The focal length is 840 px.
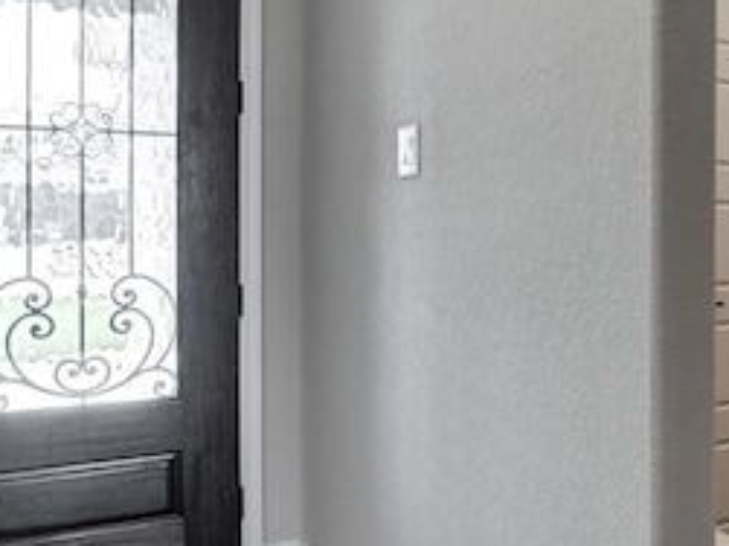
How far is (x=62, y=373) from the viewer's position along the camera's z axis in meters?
2.76

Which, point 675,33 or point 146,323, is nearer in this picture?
point 675,33

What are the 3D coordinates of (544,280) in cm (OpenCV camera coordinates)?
(32, 1, 145)

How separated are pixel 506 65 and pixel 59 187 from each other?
1.60 meters

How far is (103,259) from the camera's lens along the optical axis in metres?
2.76

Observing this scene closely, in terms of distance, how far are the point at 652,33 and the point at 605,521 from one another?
2.46 ft

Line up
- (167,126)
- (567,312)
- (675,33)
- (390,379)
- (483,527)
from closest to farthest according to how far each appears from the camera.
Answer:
(675,33) → (567,312) → (483,527) → (390,379) → (167,126)

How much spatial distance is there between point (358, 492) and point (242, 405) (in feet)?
2.07

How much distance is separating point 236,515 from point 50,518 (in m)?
0.51

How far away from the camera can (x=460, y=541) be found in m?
1.82

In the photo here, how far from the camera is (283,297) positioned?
2.94 meters

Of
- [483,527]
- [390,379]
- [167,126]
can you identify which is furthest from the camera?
[167,126]

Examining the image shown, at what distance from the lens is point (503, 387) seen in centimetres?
161

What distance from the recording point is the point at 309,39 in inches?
111

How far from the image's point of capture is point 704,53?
1138mm

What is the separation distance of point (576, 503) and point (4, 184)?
77.3 inches

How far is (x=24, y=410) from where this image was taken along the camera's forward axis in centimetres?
275

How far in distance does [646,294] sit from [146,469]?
2.04 meters

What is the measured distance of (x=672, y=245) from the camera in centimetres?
114

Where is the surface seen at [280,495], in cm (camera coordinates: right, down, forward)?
(-24, 72, 299)

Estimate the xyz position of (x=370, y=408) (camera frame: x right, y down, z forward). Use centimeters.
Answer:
(4, 36, 234)

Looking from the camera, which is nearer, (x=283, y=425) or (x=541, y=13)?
(x=541, y=13)

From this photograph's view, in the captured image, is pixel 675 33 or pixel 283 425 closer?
pixel 675 33
